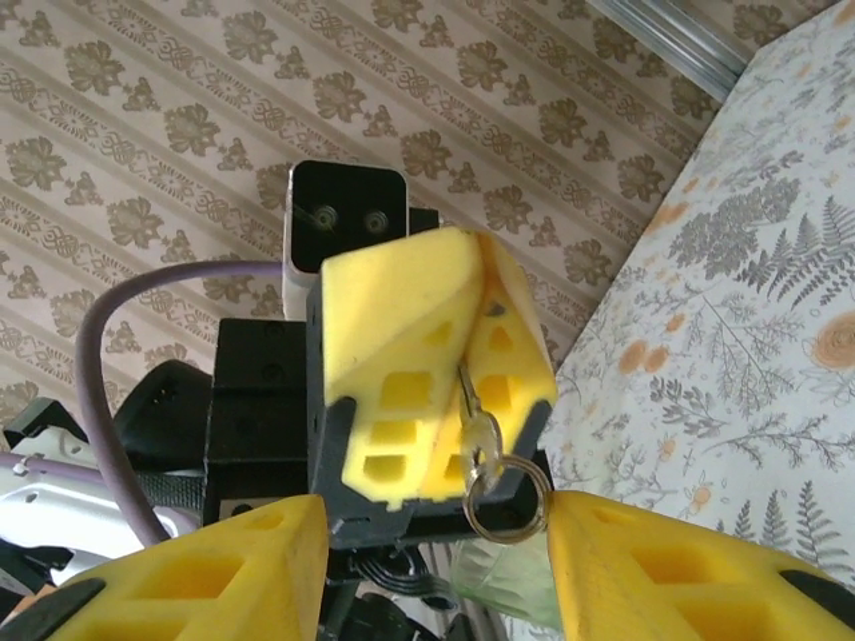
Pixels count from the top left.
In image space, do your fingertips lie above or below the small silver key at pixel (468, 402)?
below

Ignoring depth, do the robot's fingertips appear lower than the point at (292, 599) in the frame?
no

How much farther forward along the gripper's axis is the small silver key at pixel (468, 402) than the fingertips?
1.5 cm

